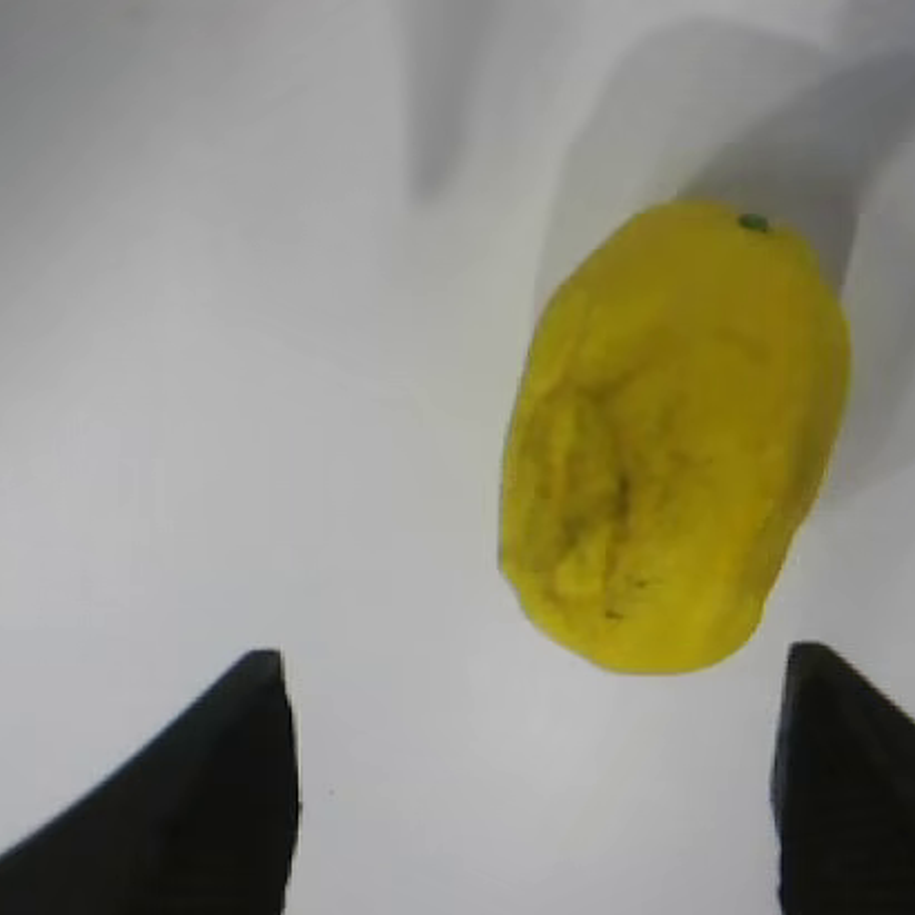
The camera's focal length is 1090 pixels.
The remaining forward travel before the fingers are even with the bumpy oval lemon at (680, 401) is 4 cm.
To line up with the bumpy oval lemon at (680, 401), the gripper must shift right.
